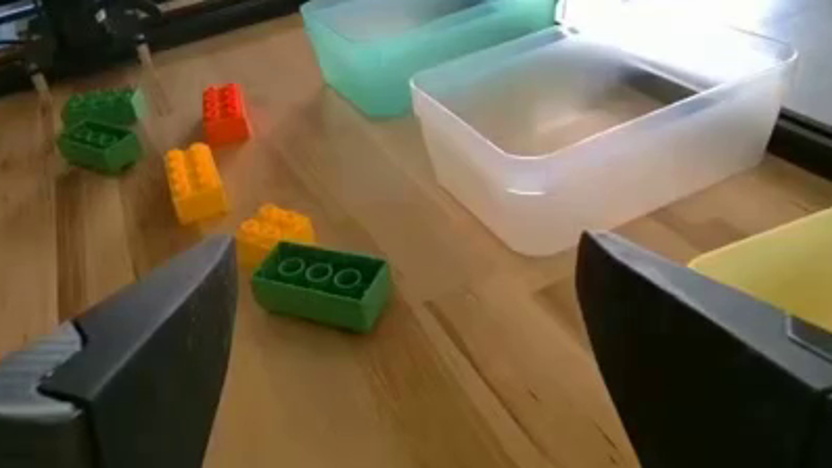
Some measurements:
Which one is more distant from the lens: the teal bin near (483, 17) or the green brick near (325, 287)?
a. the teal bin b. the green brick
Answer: a.
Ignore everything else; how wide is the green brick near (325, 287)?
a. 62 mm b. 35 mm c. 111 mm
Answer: b.
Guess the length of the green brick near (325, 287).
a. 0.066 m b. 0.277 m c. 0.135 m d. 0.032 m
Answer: a.
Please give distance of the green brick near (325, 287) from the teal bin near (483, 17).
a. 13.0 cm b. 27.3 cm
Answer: b.
